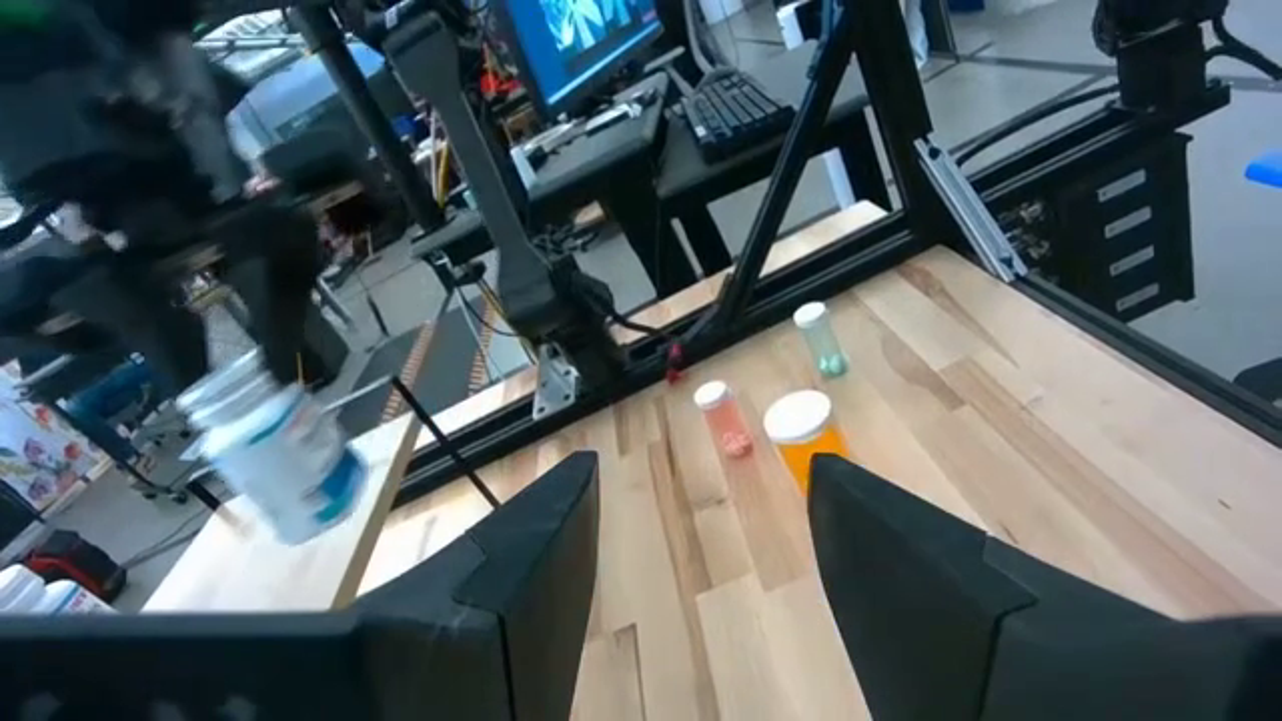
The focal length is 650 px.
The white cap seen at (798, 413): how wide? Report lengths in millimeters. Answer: 44 millimeters
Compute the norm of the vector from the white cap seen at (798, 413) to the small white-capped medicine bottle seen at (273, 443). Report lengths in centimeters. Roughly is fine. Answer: 29 centimeters
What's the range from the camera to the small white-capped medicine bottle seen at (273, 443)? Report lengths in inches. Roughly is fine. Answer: 11 inches
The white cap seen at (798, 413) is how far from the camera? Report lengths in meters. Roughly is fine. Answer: 0.42 meters
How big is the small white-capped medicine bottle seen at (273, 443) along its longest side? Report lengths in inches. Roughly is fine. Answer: 3 inches
